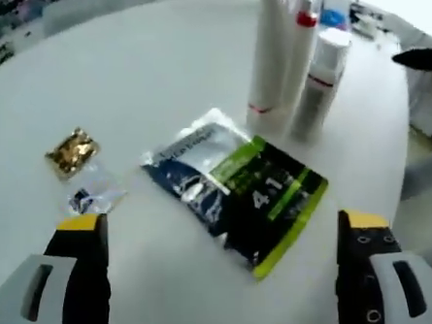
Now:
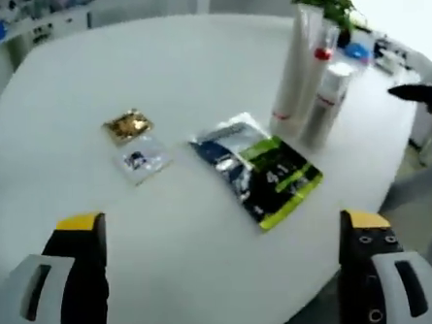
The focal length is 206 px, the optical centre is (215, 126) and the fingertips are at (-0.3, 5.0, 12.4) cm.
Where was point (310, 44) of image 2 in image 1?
[290, 6]
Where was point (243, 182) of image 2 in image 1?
[219, 217]
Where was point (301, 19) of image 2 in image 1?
out of view
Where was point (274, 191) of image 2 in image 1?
[266, 220]
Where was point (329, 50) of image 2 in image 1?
[314, 14]
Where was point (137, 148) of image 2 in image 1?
[81, 183]
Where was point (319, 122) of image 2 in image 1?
[315, 111]
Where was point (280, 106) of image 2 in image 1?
[258, 96]
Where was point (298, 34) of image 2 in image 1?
out of view
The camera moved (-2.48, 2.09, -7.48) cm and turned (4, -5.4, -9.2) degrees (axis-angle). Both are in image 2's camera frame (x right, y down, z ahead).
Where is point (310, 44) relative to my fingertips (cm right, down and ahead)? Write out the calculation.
Same point in image 1: (290, 6)
Lens distortion: too large to triangulate
Depth by eye ≈ 21.9 cm
Right of the camera ≈ 11.6 cm
Down from the camera ≈ -10.1 cm
From the fingertips = (right, down, depth) − fingertips = (11.6, -10.1, 21.9) − (-0.3, 5.0, 12.4) = (11.9, -15.1, 9.5) cm
Is that point where the fingertips would close? no
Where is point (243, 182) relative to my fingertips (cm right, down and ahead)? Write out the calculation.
Same point in image 1: (219, 217)
Lens distortion: small
Corrected for the turn = (219, 217) rotated by (-4, 5.4, 9.2) degrees = (223, 236)
Disparity in y = 236 − 182 = 54 px
Pixels from centre = 236 − 126 = 110 px
Depth = (focal length × move down − pixels from centre × move ahead) / disparity = (206 × 2.09 − 110 × (-7.48)) / 54 = (430.54 − (-822.8)) / 54 = 1253.34 / 54 = 23.2 cm
Right of the camera ≈ 3.2 cm
Down from the camera ≈ 6.5 cm
From the fingertips = (right, down, depth) − fingertips = (3.2, 6.5, 23.2) − (-0.3, 5.0, 12.4) = (3.5, 1.5, 10.8) cm
Is that point where the fingertips would close? no
